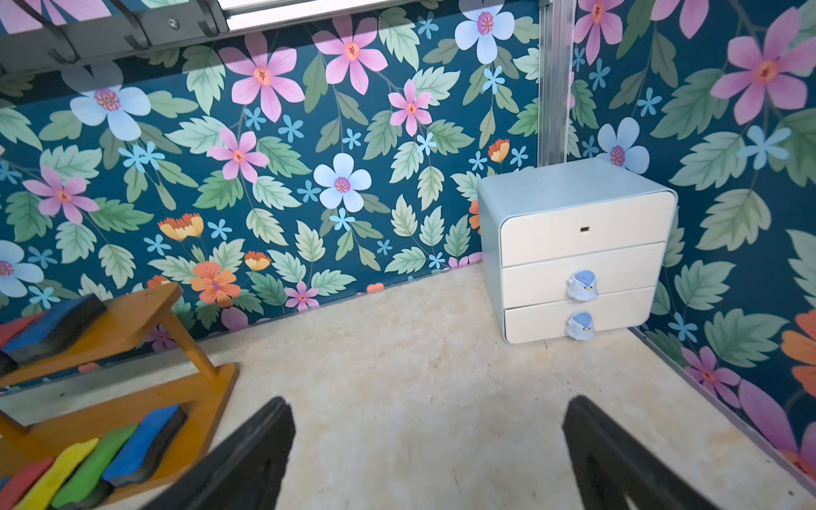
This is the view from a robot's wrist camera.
can u tell if the pale drawer box at (574, 247) is left or right of gripper
Answer: Right
how far ahead of the gripper tips is the pale drawer box at (574, 247) along its axis
Answer: 0.193 meters
